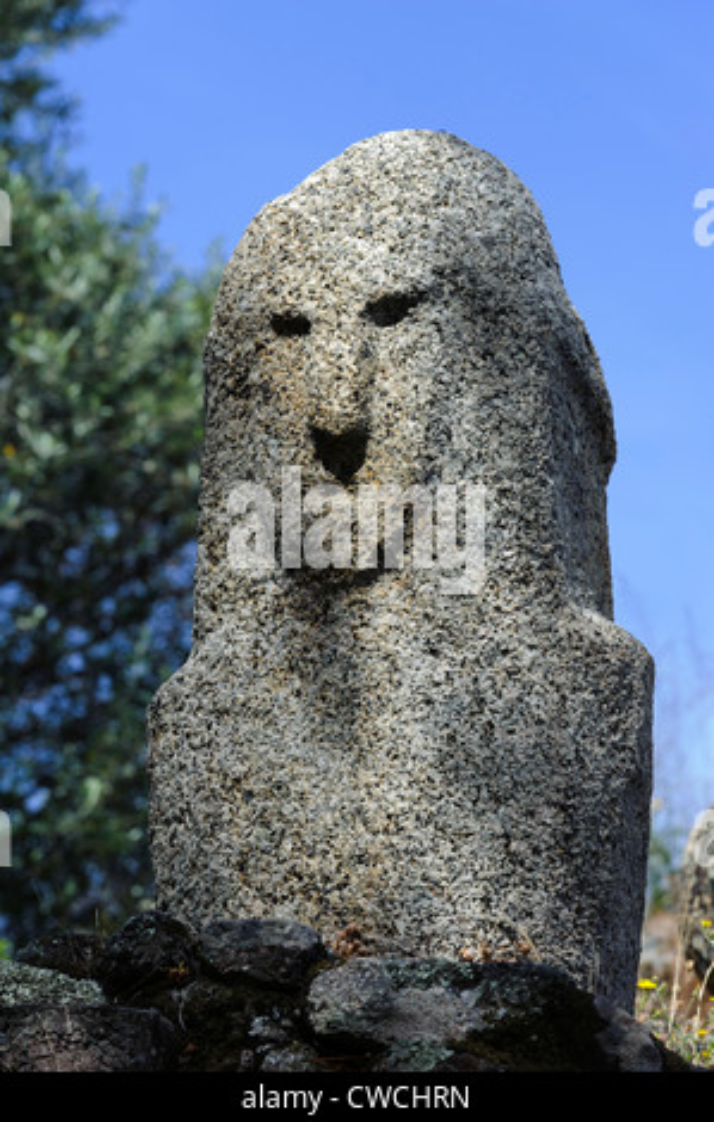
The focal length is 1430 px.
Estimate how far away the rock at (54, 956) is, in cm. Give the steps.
Endpoints: (16, 953), (95, 975)
Real span ≈ 18.8 cm
Span in pixels = √((95 - 16)² + (975 - 953)²) = 82 px
Depth = focal length · real span / span in pixels = 1430 · 18.8 / 82 = 327.9 cm
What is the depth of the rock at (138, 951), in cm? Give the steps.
Endpoints: (98, 957), (193, 956)
Real span ≈ 19.9 cm
Span in pixels = √((193 - 98)² + (957 - 956)²) = 95 px
Depth = focal length · real span / span in pixels = 1430 · 19.9 / 95 = 299.5 cm
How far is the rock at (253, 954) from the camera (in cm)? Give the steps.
Endpoints: (197, 936), (323, 957)
Real span ≈ 26.3 cm
Span in pixels = √((323 - 197)² + (957 - 936)²) = 128 px
Depth = focal length · real span / span in pixels = 1430 · 26.3 / 128 = 293.8 cm
